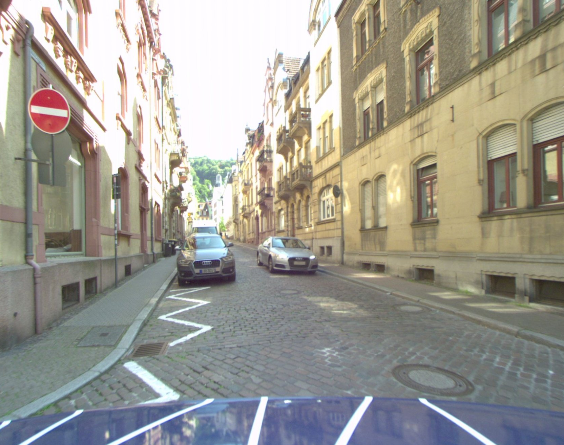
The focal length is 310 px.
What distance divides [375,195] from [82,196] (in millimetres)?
9617

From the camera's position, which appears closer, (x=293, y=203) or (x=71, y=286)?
(x=71, y=286)

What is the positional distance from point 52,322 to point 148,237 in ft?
33.4

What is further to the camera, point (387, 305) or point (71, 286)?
point (387, 305)

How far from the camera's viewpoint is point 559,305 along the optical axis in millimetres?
5754

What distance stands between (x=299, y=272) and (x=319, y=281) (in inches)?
95.1

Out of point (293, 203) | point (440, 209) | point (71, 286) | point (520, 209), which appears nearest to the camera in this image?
point (71, 286)

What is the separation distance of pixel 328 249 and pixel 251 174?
2751 cm

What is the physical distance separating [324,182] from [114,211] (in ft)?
34.2

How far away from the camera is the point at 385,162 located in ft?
36.5

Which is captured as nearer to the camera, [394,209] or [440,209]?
[440,209]

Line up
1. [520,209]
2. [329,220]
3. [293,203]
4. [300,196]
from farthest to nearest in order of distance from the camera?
[293,203], [300,196], [329,220], [520,209]

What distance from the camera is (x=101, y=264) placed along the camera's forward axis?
7.67 metres

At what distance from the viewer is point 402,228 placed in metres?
10.2

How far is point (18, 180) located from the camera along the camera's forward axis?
4366 mm

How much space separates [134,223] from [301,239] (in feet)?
37.0

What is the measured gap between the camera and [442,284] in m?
8.40

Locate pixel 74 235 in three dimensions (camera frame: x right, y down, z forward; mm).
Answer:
(-5236, 327, 7458)

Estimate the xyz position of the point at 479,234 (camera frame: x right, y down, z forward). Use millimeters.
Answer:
(4551, 289, 7408)

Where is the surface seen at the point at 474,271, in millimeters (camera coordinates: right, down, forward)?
(4497, 1177, 7445)

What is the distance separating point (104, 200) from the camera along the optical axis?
8411mm

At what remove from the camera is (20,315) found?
4.13 meters

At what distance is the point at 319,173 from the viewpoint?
17.4m
